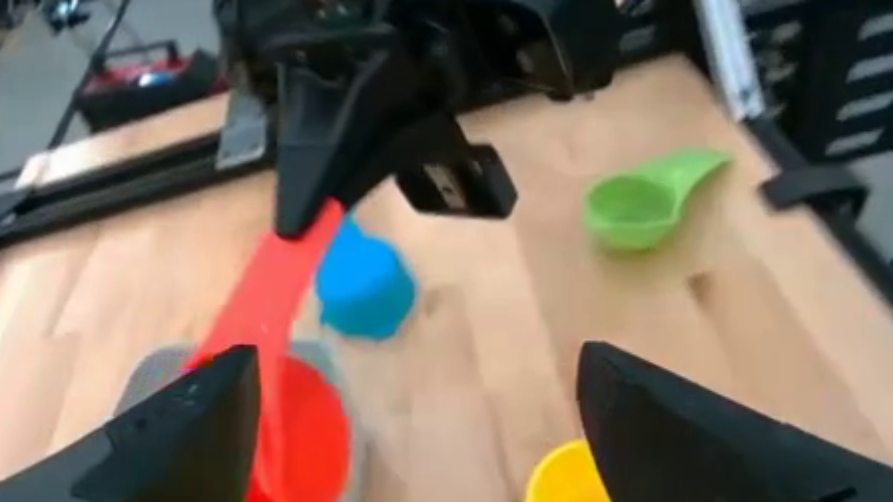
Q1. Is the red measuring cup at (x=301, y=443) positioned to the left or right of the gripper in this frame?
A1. left

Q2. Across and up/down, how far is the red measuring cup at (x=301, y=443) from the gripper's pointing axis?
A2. left: 3.1 cm, down: 7.8 cm

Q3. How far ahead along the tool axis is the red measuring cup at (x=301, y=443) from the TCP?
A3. 9.5 cm

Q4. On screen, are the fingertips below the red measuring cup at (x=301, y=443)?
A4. no

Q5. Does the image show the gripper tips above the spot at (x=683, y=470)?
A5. yes

